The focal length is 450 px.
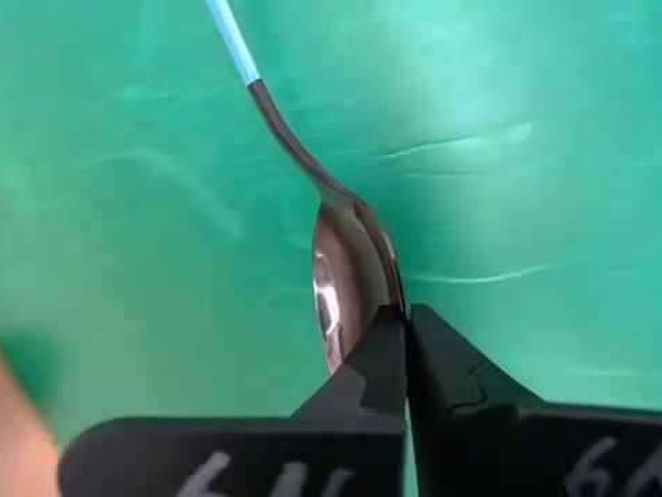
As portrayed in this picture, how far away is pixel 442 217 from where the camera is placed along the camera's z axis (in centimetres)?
12.9

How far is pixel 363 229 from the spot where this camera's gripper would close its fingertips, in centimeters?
2.5

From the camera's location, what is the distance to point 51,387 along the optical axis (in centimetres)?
15.3

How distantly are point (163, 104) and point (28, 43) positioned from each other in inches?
1.74

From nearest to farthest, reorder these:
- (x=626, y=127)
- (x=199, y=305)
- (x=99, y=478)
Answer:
(x=99, y=478) → (x=626, y=127) → (x=199, y=305)

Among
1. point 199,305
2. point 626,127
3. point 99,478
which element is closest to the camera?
point 99,478

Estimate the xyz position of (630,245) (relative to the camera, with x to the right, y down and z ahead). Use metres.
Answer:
(0.085, -0.001, 0.123)

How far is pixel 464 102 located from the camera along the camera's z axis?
0.123 m

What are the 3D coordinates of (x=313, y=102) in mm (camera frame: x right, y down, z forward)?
(-5, -42, 128)

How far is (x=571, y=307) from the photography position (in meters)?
0.128

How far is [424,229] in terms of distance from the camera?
130 millimetres

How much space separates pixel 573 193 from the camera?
0.405 feet

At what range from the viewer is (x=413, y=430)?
0.278 feet

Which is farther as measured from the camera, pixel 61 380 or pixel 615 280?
pixel 61 380

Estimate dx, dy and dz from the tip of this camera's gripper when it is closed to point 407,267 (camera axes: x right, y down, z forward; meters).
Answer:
(0.008, -0.013, 0.024)

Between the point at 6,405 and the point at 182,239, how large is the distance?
0.279 ft

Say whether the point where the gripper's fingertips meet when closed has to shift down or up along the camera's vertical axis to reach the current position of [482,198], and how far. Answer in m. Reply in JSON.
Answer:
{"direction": "up", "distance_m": 0.033}

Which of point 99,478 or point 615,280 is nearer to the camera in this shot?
point 99,478

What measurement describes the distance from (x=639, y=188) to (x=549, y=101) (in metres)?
0.035

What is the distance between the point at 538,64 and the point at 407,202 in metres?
0.051

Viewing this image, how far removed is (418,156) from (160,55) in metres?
0.080

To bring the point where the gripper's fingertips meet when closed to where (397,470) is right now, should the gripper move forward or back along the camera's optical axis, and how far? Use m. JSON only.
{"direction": "back", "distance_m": 0.073}

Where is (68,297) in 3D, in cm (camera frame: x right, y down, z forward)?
(-8.5, 1.6, 14.8)

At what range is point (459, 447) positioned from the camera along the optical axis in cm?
6.0

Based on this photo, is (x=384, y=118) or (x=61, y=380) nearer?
(x=384, y=118)

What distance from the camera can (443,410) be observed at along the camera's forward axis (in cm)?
6.5

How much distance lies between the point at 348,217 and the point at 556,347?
2.93 inches
